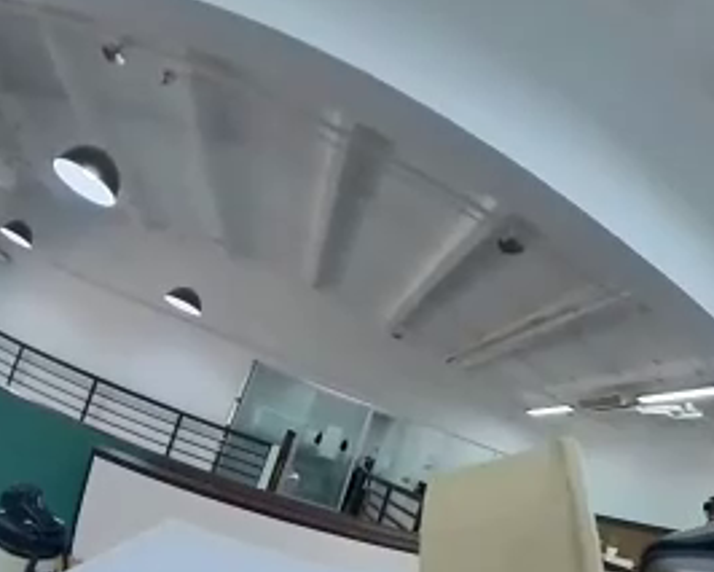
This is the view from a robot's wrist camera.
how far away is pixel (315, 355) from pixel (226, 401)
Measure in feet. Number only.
4.7
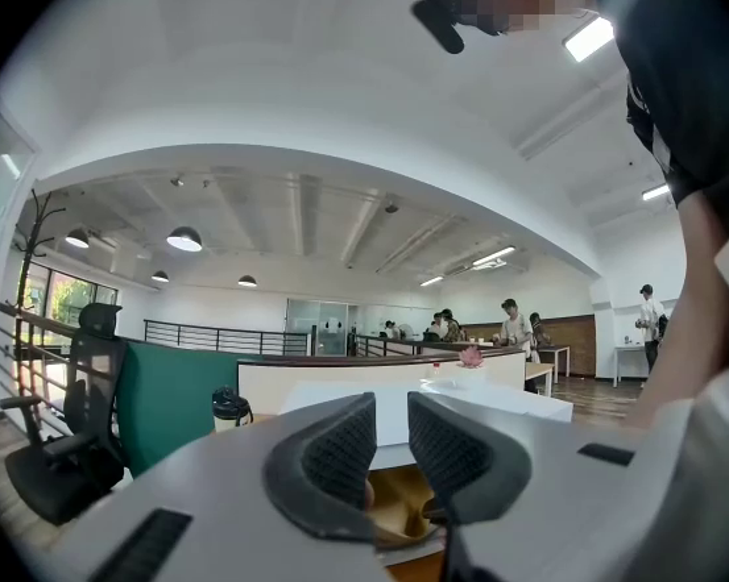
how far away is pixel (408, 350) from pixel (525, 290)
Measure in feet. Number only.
11.2
